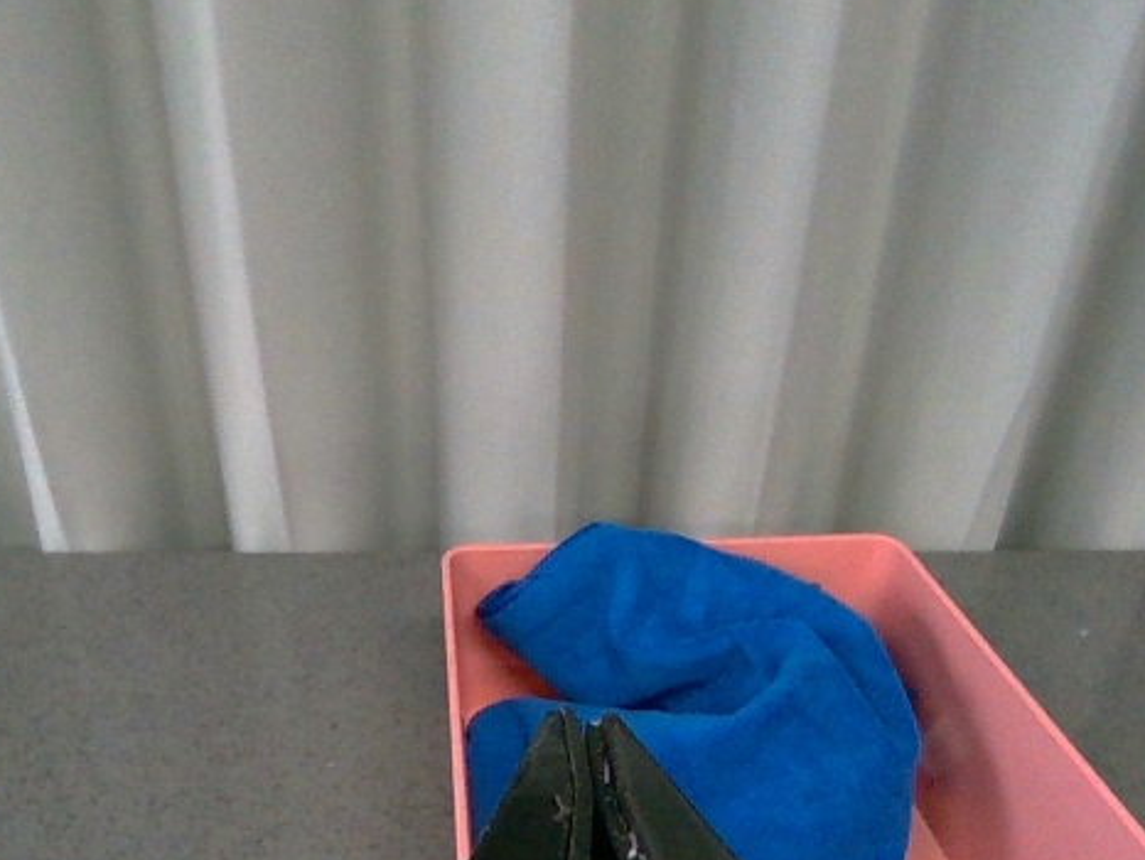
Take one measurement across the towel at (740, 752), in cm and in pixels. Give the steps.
True span ≈ 19.4 cm
Edge pixels: (513, 650), (907, 828)
Span in pixels = √((907 - 513)² + (828 - 650)²) = 432 px
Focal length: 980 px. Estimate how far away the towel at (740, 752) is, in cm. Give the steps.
Depth = focal length × true span / span in pixels = 980 × 19.4 / 432 = 44.0 cm
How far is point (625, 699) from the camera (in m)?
0.48
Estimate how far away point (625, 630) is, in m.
0.47
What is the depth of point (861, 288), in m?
0.64
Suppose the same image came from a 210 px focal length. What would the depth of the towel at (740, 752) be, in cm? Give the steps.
Depth = focal length × true span / span in pixels = 210 × 19.4 / 432 = 9.4 cm
